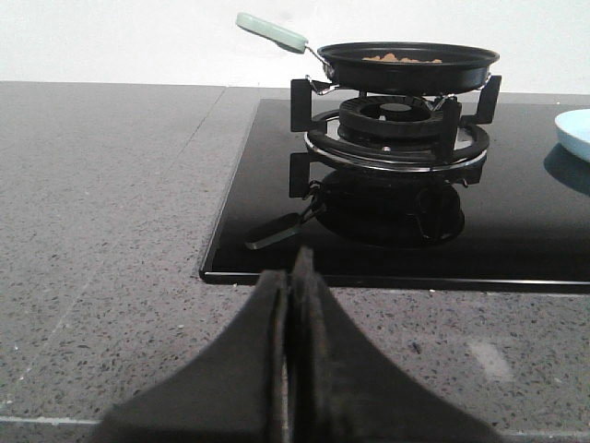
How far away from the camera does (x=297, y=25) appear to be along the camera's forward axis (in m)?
0.671

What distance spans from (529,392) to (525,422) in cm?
1.6

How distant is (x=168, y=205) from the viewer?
0.332m

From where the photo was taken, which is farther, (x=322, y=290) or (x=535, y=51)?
(x=535, y=51)

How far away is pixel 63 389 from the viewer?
182mm

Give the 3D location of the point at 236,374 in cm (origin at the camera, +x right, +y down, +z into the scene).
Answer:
(-0.9, 2.6, 6.8)

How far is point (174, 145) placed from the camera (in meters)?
0.455

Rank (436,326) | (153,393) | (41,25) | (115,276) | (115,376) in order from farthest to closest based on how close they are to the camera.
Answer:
(41,25)
(115,276)
(436,326)
(115,376)
(153,393)

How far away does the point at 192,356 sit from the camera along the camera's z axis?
198 millimetres

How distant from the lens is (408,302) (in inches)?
9.26

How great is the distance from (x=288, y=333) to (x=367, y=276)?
15.0cm

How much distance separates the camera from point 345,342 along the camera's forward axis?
0.081 m

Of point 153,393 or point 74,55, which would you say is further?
point 74,55

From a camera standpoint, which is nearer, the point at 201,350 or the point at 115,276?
the point at 201,350

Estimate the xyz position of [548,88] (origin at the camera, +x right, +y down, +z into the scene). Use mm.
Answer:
(393, -175, 709)

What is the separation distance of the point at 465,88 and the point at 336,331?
32.8 centimetres

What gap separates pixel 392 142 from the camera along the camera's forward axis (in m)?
0.402

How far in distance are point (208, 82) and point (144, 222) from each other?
0.449 m

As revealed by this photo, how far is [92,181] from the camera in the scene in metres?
0.369

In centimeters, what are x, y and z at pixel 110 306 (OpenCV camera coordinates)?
(-9.3, 5.3, 22.8)

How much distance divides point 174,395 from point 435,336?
0.580ft

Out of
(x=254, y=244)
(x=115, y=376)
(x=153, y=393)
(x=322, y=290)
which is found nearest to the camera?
(x=153, y=393)

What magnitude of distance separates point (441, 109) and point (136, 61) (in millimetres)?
496
